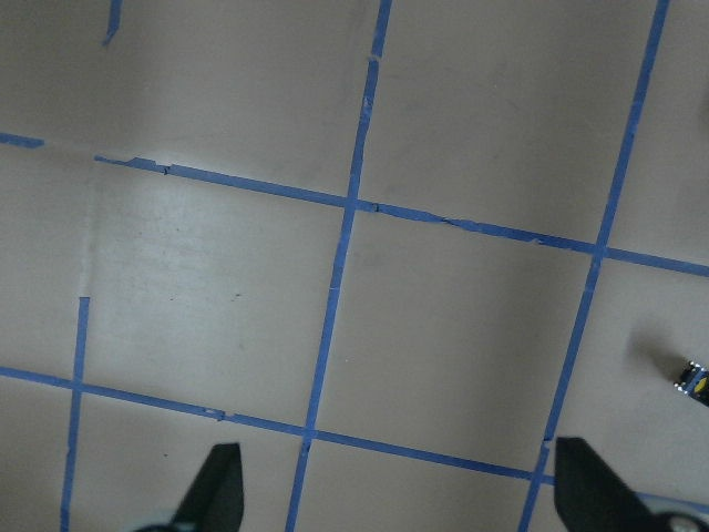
Operator: Camera distance of the spot at pixel (274, 426)? (Unit: mm)
Robot: 528
Operator: does the spot at pixel (245, 164) exceed 600 mm in distance from the camera
Return a boolean.
Robot: false
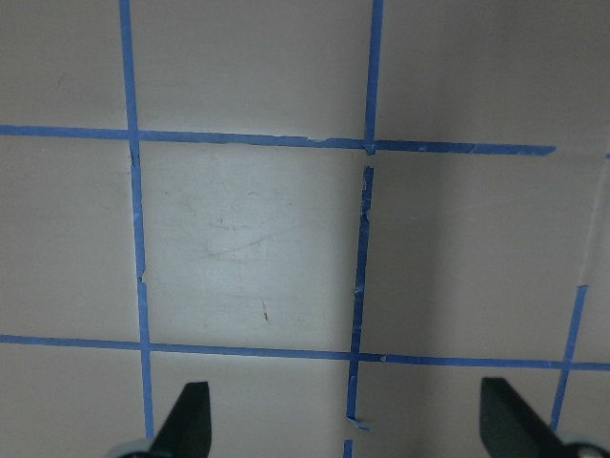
Operator: Camera distance of the spot at pixel (1, 298)? (Unit: mm)
Robot: 497
Operator: does the spot at pixel (344, 17) exceed 600 mm in distance from the camera
Return a boolean.
Robot: false
